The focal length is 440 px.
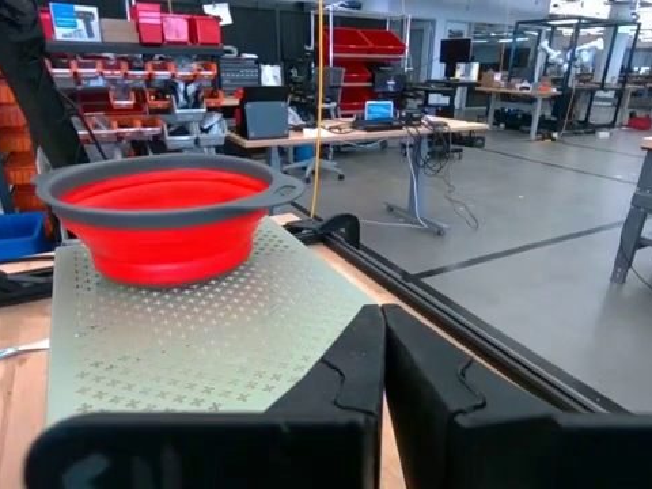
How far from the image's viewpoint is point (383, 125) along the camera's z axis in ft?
9.238

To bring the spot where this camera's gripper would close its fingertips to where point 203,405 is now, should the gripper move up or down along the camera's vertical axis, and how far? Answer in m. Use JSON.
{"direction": "down", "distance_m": 0.073}

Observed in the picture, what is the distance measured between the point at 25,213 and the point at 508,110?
6.033 m

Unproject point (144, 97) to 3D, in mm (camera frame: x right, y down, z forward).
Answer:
(-890, -725, 2144)

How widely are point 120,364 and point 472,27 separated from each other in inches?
246.50

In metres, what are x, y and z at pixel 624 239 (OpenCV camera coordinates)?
(1.738, -0.027, 2.460)

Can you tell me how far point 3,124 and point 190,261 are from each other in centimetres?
246.3

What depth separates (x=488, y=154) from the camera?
5.554 meters

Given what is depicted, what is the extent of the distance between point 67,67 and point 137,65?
11.76 inches

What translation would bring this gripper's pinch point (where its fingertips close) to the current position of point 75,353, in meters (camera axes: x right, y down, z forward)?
(-0.178, 0.053, 0.178)

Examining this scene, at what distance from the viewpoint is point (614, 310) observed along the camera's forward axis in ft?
7.345

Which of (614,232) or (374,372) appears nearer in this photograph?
(374,372)

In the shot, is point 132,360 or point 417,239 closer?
point 132,360

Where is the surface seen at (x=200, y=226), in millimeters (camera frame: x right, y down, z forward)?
(-94, -14, 329)

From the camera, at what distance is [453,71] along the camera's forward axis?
535.5 centimetres

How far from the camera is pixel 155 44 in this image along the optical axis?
204.6cm

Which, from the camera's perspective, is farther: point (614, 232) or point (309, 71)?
point (309, 71)

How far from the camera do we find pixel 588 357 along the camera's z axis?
6.181ft

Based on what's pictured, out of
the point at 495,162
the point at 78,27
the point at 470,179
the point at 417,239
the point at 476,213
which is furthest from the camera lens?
the point at 495,162

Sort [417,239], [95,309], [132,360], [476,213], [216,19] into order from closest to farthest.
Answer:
[132,360], [95,309], [216,19], [417,239], [476,213]

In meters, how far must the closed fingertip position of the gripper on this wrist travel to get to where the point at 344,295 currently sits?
0.256

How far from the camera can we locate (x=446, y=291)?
7.960ft

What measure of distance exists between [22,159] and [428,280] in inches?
91.44

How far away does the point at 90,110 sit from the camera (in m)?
2.098

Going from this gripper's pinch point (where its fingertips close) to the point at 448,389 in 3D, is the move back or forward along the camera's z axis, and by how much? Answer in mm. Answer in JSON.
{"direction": "back", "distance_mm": 46}

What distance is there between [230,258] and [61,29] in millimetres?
2101

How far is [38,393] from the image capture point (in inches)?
18.43
